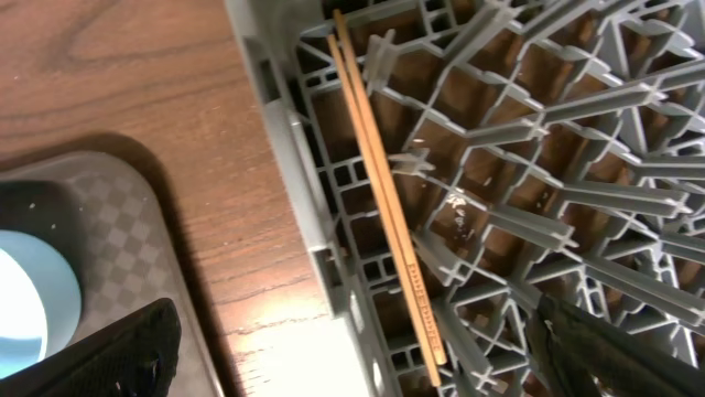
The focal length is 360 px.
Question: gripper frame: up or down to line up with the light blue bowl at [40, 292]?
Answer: down

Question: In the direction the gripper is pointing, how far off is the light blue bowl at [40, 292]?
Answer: 3.8 in

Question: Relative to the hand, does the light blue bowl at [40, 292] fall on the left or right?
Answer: left

